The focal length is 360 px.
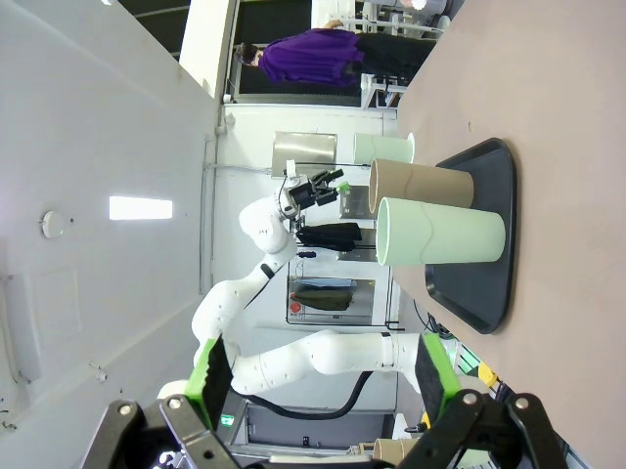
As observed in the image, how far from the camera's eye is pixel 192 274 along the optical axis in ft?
13.06

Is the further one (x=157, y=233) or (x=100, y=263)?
(x=157, y=233)

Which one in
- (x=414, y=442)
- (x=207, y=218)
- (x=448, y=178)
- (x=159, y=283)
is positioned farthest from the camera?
(x=207, y=218)

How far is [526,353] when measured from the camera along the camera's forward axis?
340 millimetres

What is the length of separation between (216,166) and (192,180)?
671mm

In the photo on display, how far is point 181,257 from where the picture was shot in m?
3.67

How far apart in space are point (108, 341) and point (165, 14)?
4467 millimetres

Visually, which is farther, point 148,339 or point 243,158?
point 243,158

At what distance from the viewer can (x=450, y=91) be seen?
0.61 metres

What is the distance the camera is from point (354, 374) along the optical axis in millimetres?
4252

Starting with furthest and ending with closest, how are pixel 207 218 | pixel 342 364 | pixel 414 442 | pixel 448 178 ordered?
pixel 207 218
pixel 342 364
pixel 414 442
pixel 448 178

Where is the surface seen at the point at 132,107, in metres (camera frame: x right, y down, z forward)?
(-1.509, -1.104, 2.454)

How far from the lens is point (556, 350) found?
0.934 feet

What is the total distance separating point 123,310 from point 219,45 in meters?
3.48

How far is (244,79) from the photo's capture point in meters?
4.64

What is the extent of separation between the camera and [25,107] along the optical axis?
51.98 inches

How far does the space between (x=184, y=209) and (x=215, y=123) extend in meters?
1.47

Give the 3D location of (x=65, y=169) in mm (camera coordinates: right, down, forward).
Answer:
(-1554, -458, 1749)

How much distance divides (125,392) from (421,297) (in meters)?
2.65

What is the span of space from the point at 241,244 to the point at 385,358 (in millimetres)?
3700

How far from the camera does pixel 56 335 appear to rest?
1.66 m

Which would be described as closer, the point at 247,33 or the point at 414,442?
the point at 414,442

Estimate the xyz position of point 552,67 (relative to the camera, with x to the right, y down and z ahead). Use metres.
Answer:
(0.246, -0.186, 0.284)
